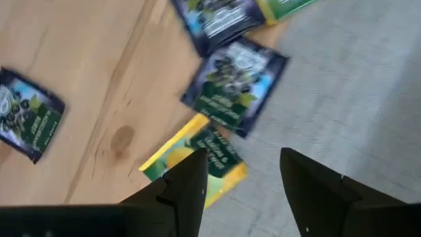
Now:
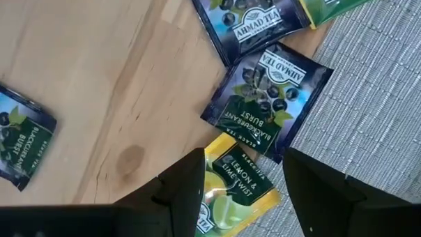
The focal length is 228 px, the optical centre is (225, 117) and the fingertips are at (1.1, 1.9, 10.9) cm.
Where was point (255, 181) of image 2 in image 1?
[226, 156]
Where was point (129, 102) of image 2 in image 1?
[122, 91]
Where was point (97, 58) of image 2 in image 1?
[98, 54]
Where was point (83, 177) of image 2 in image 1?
[84, 154]
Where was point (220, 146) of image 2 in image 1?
[196, 124]
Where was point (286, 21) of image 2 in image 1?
[249, 18]
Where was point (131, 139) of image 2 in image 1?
[123, 121]
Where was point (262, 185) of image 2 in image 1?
[232, 159]
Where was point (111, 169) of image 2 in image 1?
[107, 147]
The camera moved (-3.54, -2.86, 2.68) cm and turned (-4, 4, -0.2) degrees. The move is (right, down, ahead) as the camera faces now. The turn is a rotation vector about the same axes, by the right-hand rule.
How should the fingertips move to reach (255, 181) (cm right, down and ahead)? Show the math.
Same point in image 1: (226, 156)
Lens distortion: small
With the camera's turn undone = (226, 156) rotated by (4, -4, 0.2) degrees = (210, 140)
Disparity in x = 210 - 255 = -45 px
Pixels from centre = 210 - 225 = -15 px
Depth = (focal length × move right - pixels from centre × move ahead) / disparity = (228 × (-3.54) - (-15) × 2.68) / (-45) = (-807.12 - (-40.2)) / (-45) = -766.92 / (-45) = 17.0 cm
Right of the camera = (x - centre x) × depth / focal length = (255 - 225) × 17.0 / 228 = 2.2 cm
Down from the camera = (y - centre y) × depth / focal length = (181 - 117) × 17.0 / 228 = 4.8 cm
Offset = (right, down, depth) - fingertips = (2.2, 4.8, 17.0) - (1.1, 1.9, 10.9) = (1.1, 2.9, 6.1) cm
Between the fingers? no
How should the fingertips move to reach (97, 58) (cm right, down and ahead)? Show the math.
Same point in image 1: (98, 54)
Lens distortion: small
With the camera's turn undone = (98, 54) rotated by (4, -4, 0.2) degrees = (73, 33)
Disparity in y = 33 - 58 = -25 px
Pixels from centre = 33 - 117 = -84 px
Depth = (focal length × move down - pixels from centre × move ahead) / disparity = (228 × (-2.86) - (-84) × 2.68) / (-25) = (-652.08 - (-225.12)) / (-25) = -426.96 / (-25) = 17.1 cm
Right of the camera ≈ -9.8 cm
Down from the camera ≈ -4.5 cm
Offset = (right, down, depth) - fingertips = (-9.8, -4.5, 17.1) - (1.1, 1.9, 10.9) = (-10.9, -6.4, 6.2) cm
Between the fingers? no
